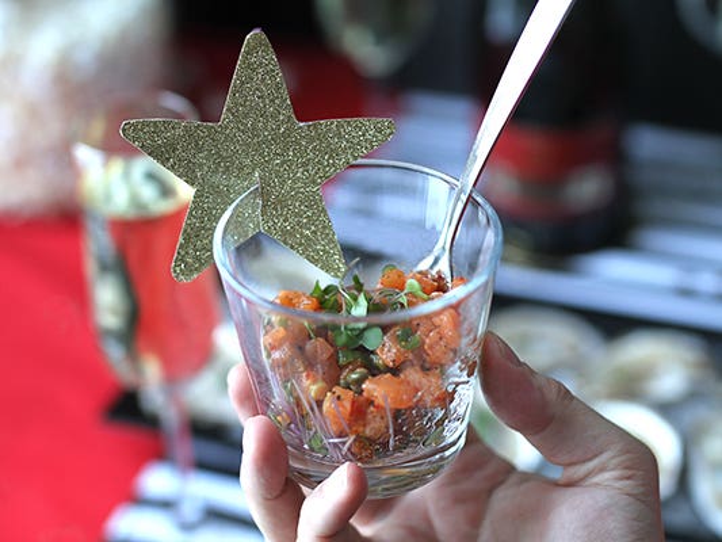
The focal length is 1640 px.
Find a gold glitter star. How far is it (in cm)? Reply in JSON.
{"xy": [259, 161], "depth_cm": 46.3}
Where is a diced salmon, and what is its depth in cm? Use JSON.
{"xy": [389, 392], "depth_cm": 43.3}
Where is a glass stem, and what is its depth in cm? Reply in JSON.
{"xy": [180, 454], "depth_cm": 67.8}
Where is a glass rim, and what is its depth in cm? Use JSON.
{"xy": [373, 316], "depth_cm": 42.0}
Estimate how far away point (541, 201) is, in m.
0.830
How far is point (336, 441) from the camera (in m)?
0.447
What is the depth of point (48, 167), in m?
0.892
